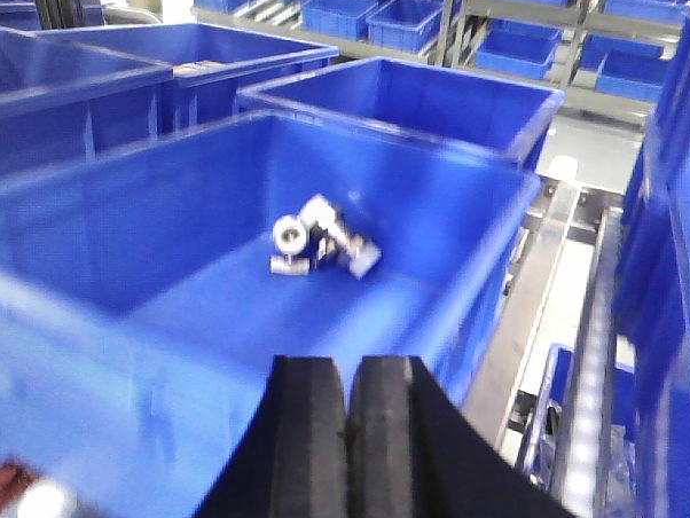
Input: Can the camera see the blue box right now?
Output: Yes.
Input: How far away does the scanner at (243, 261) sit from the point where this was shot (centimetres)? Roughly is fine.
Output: Not found.
